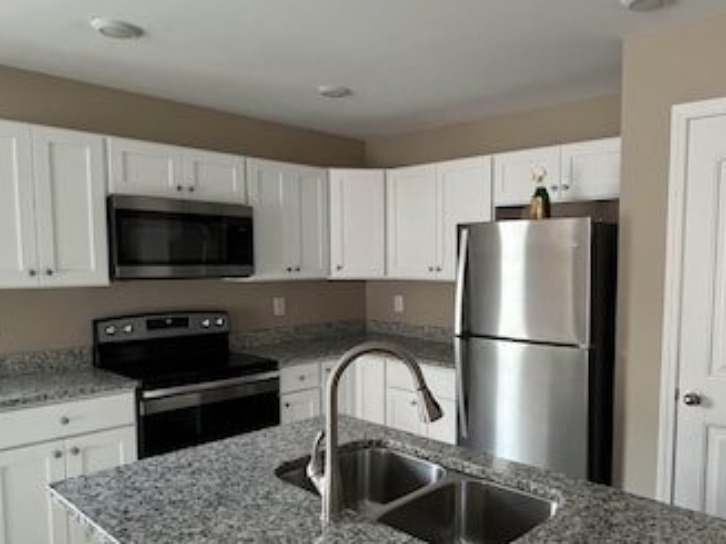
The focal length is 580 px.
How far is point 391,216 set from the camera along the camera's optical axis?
13.7 feet

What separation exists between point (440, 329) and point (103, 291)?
2.20 m

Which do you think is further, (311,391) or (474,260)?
(311,391)

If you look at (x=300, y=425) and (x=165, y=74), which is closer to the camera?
(x=300, y=425)

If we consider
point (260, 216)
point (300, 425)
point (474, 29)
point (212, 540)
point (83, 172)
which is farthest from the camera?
point (260, 216)

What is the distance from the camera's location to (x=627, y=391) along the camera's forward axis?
95.2 inches

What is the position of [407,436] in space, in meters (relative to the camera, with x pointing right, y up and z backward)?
(0.16, -0.55, -1.88)

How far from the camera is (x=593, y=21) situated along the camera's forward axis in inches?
91.1

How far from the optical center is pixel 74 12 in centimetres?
259

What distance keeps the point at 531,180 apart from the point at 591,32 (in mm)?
1016

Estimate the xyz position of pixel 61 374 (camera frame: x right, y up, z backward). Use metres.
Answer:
(-1.52, -0.55, -3.31)

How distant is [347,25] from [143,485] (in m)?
1.94

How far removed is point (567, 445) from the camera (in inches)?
98.5

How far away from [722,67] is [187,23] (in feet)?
7.24

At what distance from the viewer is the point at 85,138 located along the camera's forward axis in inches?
127

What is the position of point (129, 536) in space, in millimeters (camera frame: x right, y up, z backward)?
(-482, -573, -1322)

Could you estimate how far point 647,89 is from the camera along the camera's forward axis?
7.75 ft

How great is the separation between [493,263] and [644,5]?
50.1 inches

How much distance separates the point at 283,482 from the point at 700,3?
224cm

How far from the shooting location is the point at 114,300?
3.63m

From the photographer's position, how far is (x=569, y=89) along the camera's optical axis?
10.7 ft

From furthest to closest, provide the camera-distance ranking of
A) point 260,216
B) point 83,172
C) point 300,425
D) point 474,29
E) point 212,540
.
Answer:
point 260,216 → point 83,172 → point 474,29 → point 300,425 → point 212,540
